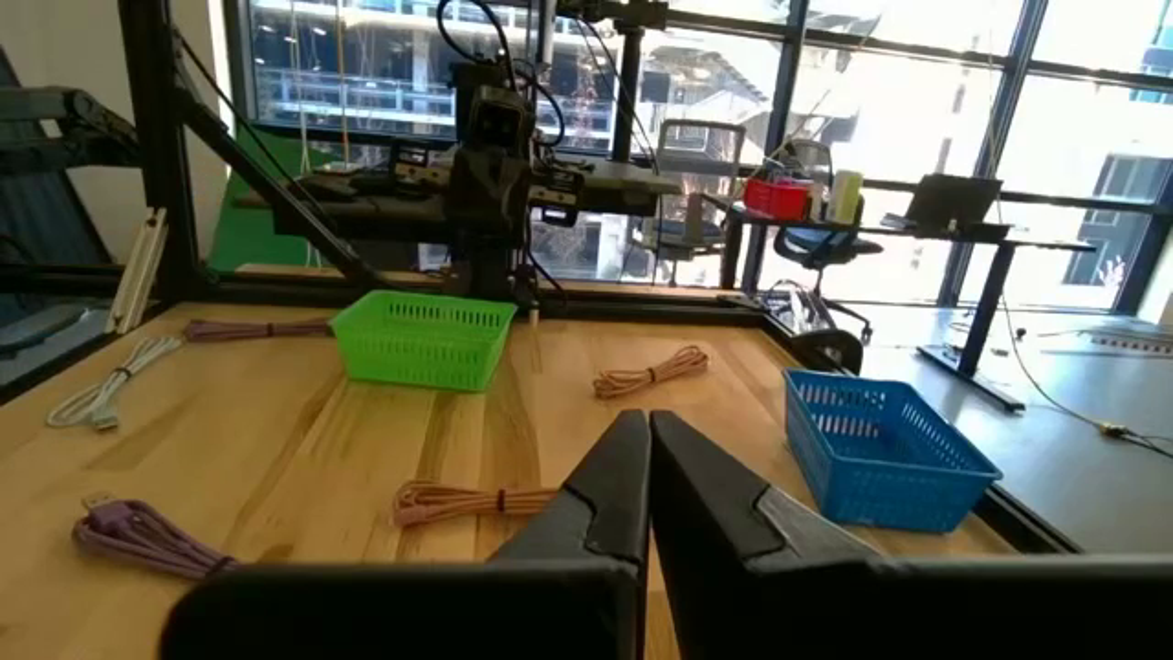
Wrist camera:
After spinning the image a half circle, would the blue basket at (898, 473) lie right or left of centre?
left
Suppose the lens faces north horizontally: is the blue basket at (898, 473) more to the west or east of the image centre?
east
